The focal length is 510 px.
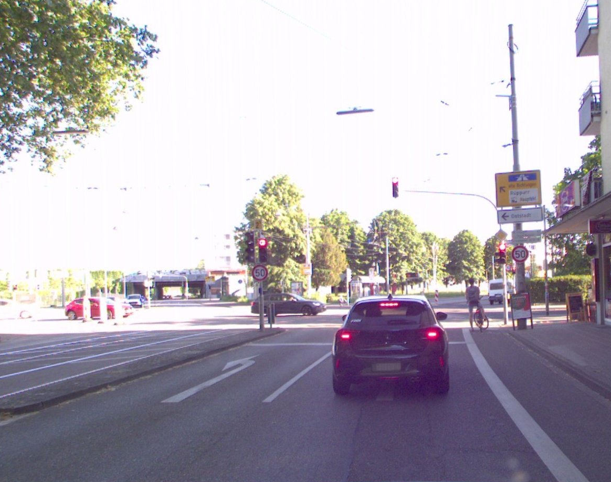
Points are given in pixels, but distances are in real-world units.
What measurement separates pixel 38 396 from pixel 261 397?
9.78 ft

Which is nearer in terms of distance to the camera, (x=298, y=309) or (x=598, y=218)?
(x=598, y=218)

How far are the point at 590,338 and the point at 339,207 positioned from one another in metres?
67.4

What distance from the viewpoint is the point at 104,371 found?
9862 mm

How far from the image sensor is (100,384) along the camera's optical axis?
8491 millimetres

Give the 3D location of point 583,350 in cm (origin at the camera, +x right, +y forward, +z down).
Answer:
(577, 951, 220)

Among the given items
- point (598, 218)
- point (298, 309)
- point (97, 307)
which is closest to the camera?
point (598, 218)

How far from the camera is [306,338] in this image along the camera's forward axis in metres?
16.1

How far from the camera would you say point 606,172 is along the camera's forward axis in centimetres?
1422

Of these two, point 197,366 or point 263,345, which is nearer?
point 197,366

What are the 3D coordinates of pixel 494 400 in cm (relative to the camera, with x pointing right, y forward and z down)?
(257, 639, 213)

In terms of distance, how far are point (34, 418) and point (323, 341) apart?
363 inches

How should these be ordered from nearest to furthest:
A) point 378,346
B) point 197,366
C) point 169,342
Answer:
point 378,346 → point 197,366 → point 169,342

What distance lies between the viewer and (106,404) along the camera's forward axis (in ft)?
24.5

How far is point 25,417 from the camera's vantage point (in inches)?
269

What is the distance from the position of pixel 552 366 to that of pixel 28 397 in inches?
329

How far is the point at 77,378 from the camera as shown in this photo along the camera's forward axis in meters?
9.05

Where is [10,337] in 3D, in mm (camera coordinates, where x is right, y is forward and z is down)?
(-11880, 23577, 4112)

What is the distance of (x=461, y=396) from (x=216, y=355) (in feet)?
23.9

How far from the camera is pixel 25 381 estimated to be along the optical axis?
9.99 metres

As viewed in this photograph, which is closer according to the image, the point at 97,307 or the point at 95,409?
the point at 95,409

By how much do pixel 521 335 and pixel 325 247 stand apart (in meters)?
51.6

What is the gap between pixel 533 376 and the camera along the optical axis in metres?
7.81
